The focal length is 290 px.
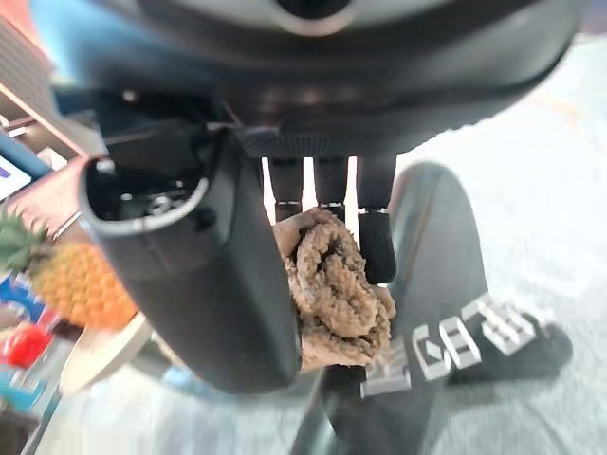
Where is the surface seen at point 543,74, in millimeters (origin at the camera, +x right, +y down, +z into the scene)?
(44, -29, 51)

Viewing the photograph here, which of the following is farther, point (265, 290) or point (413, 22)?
point (265, 290)

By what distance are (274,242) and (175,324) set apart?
0.034m

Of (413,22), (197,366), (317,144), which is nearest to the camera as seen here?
(413,22)

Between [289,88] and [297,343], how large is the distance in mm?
80

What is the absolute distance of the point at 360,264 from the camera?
0.120 metres

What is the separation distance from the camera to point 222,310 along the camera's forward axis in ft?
0.233

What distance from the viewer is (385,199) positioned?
125 millimetres

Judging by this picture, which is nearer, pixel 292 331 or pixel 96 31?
pixel 96 31

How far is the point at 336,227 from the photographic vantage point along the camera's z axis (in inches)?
4.93

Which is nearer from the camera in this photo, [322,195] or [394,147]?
[394,147]

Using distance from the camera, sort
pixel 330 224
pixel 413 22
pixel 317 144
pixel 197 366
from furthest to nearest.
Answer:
pixel 330 224
pixel 197 366
pixel 317 144
pixel 413 22

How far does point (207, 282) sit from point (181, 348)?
2.8 centimetres

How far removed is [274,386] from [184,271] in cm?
5.6

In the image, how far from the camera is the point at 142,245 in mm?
56

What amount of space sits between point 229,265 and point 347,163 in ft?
0.276

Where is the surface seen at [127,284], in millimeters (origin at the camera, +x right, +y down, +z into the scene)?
(-39, 11, 64)

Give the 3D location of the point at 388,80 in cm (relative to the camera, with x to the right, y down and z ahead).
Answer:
(1.5, -2.6, 4.8)

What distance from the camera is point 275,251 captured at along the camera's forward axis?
85mm

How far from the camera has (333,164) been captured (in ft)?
0.405

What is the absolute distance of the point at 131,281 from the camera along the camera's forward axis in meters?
0.062

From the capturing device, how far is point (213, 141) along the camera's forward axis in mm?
61
